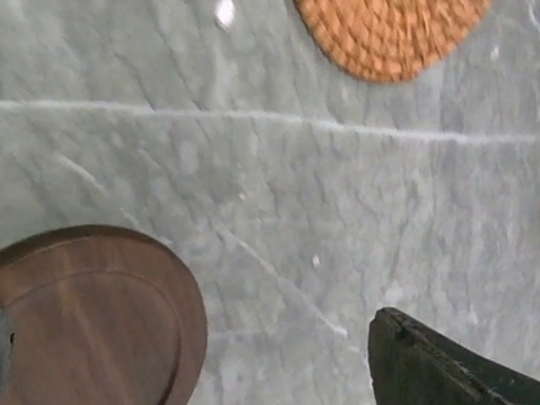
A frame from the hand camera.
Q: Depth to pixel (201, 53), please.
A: 16.6cm
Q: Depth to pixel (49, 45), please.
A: 13.9cm
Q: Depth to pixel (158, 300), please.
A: 17.7cm
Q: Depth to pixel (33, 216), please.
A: 15.0cm
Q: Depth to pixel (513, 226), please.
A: 31.6cm
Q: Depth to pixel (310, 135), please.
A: 20.3cm
